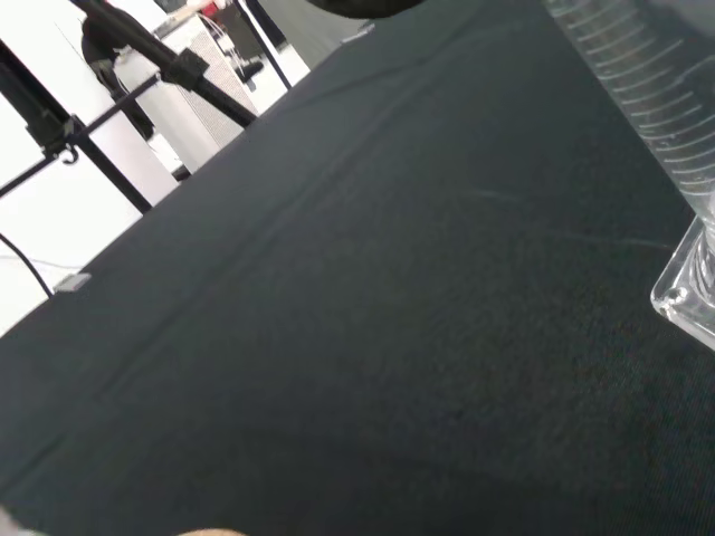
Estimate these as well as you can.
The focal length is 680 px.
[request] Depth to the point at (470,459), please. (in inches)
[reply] 7.3
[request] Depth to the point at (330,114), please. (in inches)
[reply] 21.9
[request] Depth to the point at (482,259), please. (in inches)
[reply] 10.4
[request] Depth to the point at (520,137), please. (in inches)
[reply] 13.1
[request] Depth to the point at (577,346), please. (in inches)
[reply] 7.8
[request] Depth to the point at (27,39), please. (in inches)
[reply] 87.0
